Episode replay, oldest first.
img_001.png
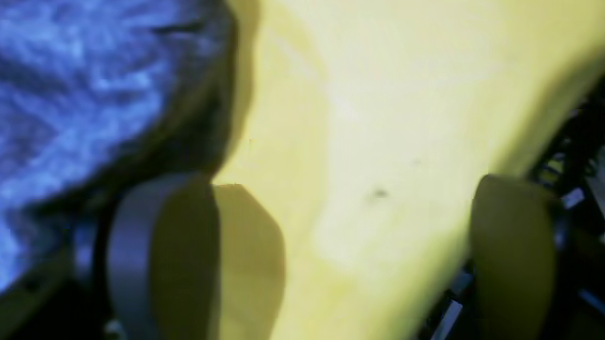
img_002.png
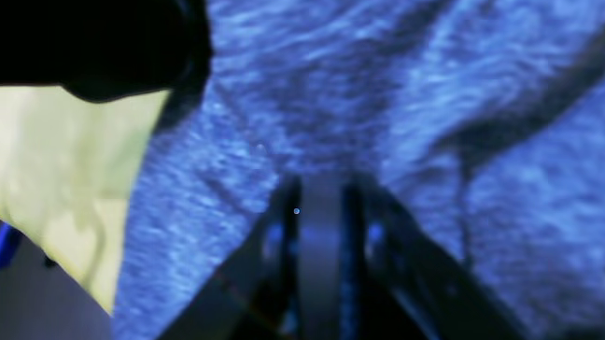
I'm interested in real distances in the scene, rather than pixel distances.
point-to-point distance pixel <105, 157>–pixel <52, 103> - 64 millimetres
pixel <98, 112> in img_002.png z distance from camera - 270 millimetres
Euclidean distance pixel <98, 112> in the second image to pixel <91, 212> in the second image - 49 millimetres
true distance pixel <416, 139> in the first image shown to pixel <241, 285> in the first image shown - 52 millimetres
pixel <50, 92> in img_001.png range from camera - 108 millimetres
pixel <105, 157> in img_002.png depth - 264 millimetres
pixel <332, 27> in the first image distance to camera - 122 millimetres
